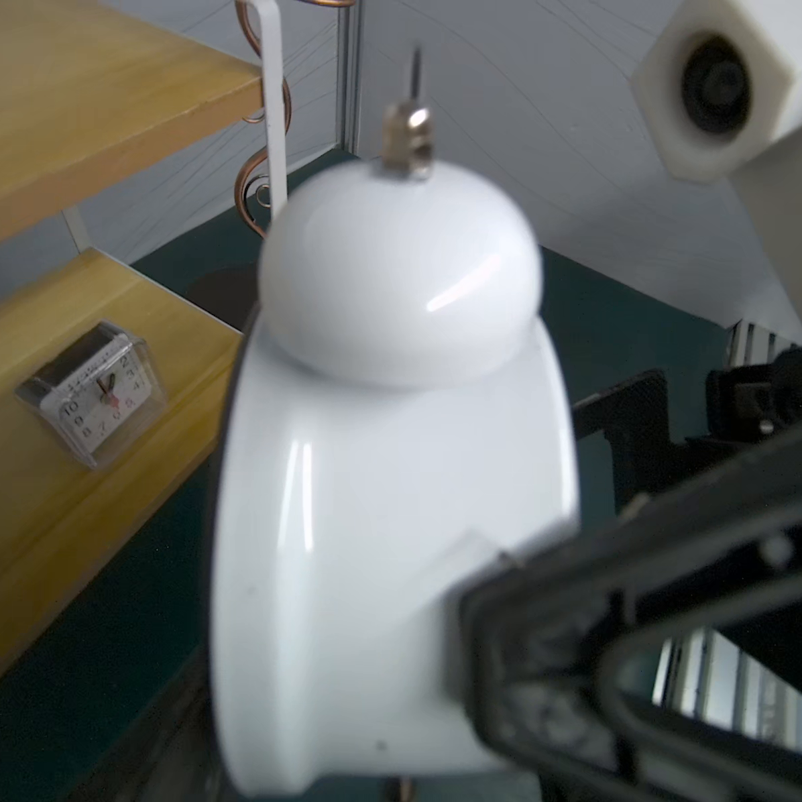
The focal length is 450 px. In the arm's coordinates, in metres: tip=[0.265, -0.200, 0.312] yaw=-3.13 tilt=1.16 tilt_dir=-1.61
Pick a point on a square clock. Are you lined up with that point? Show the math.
Square clock: at (96, 392)
Where the gripper would land, going straight down: (391, 644)
Gap right in the picture ≈ -0.145 m
Gap up in the picture ≈ 0.127 m
Picture right, in the arm's axes = (cos(yaw), sin(yaw)) = (cos(-3.13), sin(-3.13)) = (-1.000, -0.012)
Picture up, in the arm's axes = (-sin(yaw), cos(yaw)) = (0.012, -1.000)
Move = gap right × picture right + gap up × picture up = -0.145 × (-1.000, -0.012) + 0.127 × (0.012, -1.000) = (0.147, -0.125) m
Goal = tip + move = (0.265, -0.200) + (0.147, -0.125) = (0.412, -0.325) m
Distance to move = √(0.147² + (-0.125)²) = 0.193 m
Lined up (within 0.02 m)? 0.193 ≥ 0.02, so no
